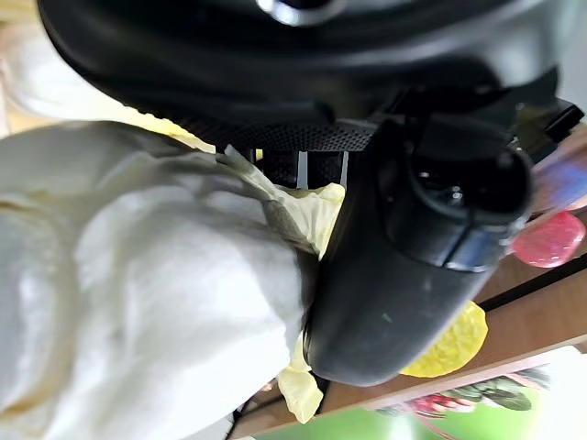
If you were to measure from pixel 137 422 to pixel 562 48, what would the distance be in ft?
0.493

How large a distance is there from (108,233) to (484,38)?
0.075 m

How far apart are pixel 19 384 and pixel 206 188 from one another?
0.046m

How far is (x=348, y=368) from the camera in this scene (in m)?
0.073

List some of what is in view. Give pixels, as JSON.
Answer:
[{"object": "cabbage", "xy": [138, 275]}]

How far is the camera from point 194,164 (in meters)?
0.066

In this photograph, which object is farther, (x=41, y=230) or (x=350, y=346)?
(x=350, y=346)

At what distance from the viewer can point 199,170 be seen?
6.6cm

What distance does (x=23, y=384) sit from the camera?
0.045m

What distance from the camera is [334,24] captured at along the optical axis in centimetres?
4.1

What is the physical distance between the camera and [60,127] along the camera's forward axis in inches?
2.79

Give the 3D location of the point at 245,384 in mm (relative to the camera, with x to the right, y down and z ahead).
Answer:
(-14, 35, 64)

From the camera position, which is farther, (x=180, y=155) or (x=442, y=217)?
(x=180, y=155)

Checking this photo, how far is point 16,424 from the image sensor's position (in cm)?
4.3

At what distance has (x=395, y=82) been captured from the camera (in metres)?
0.049

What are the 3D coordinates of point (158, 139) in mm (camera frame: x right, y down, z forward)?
(-37, -23, 68)

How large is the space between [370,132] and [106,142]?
0.070 m
